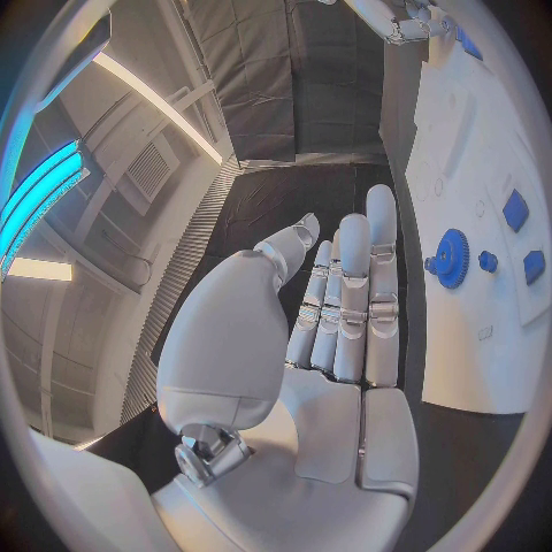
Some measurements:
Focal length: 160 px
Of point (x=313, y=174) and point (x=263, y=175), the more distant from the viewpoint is point (x=263, y=175).
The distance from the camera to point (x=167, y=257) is 1.184 m.
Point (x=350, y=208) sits 0.816 m from the camera.
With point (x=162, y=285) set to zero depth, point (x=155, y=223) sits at 0.280 m.
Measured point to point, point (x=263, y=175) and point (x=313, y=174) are 0.439 m apart.
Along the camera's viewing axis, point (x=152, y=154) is 1.176 m out.
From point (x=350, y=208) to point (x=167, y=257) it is 1.466 m.
